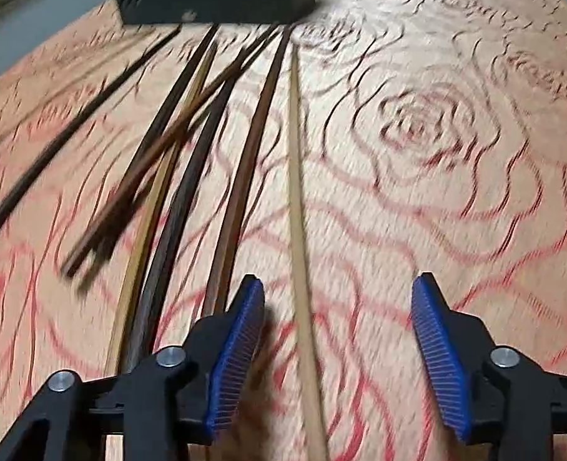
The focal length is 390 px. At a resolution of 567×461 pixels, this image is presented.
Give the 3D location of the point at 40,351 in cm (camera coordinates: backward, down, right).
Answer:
(-13.2, 5.2, -10.3)

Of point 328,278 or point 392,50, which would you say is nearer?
point 328,278

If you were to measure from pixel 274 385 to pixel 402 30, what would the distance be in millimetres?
278

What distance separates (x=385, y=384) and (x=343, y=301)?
0.034 meters

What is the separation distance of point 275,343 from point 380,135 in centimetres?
11.9

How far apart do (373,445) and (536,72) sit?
26.7 cm

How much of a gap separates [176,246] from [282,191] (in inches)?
2.08

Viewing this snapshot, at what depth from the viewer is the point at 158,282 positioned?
5.74 inches

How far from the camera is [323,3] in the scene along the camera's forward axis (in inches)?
12.78

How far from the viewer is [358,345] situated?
0.123 m

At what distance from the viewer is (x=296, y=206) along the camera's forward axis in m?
0.165

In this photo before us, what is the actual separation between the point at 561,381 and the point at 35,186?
25.7cm

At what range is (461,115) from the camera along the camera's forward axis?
193 millimetres

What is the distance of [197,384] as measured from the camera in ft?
0.252

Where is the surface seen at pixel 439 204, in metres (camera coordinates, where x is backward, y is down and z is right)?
(-0.156, -0.010, 0.067)

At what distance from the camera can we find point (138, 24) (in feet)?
1.142

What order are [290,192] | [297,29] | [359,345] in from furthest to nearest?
[297,29]
[290,192]
[359,345]

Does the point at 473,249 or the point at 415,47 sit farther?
the point at 415,47

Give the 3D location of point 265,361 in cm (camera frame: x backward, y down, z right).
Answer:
(-12.4, 4.4, -0.7)

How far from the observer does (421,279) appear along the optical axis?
0.378ft

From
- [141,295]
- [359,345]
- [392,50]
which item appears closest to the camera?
[359,345]

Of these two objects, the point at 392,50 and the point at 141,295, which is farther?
the point at 392,50

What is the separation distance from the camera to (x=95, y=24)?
15.20 inches
